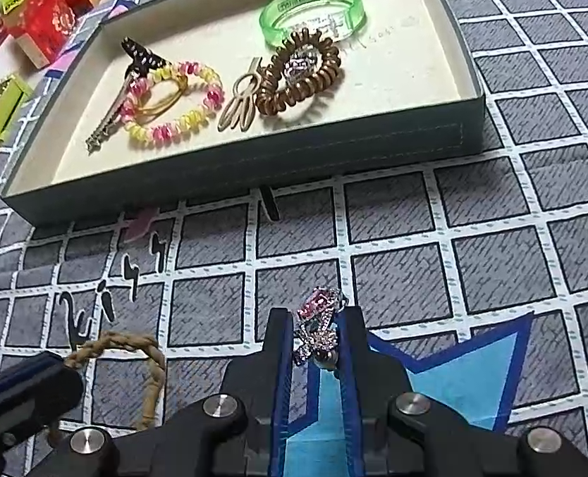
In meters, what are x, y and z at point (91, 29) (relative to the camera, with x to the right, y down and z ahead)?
(-0.244, -0.244, 0.432)

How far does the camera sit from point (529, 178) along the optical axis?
17.5cm

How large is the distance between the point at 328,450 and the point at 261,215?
0.372ft

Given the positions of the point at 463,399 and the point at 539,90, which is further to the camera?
the point at 539,90

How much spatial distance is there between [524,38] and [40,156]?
341mm

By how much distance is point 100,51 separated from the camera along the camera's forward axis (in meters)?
0.348

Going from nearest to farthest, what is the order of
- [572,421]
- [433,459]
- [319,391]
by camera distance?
[433,459] → [572,421] → [319,391]

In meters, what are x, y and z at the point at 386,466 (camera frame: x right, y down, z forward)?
(0.016, 0.042, 0.070)

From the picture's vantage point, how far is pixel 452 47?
210 mm

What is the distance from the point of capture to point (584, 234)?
15.3 centimetres

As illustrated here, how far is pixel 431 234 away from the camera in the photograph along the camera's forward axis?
17.7 cm

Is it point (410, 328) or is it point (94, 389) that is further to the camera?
point (94, 389)

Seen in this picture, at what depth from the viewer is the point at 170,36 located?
0.342 metres

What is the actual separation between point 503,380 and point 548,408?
2.1cm

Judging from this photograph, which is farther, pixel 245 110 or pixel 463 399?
pixel 245 110

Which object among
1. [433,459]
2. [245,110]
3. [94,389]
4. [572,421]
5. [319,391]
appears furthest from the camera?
[245,110]

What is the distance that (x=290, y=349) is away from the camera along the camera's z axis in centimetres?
10.4

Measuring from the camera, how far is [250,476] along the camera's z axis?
0.222 ft

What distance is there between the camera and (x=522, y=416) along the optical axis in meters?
0.129

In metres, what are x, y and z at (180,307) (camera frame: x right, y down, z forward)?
(-0.053, 0.032, 0.196)

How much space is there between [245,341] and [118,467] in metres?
0.111

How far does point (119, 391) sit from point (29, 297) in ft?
0.337

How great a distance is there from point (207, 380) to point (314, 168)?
0.356 feet
